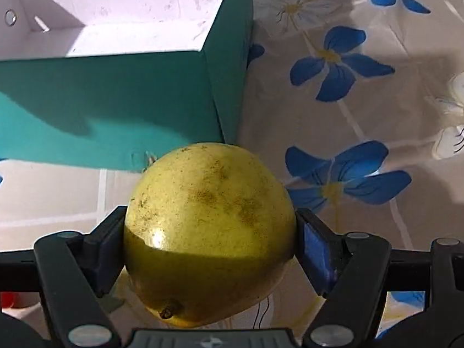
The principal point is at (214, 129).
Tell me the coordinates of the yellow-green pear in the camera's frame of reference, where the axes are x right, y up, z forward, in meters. (-0.001, -0.030, 0.105)
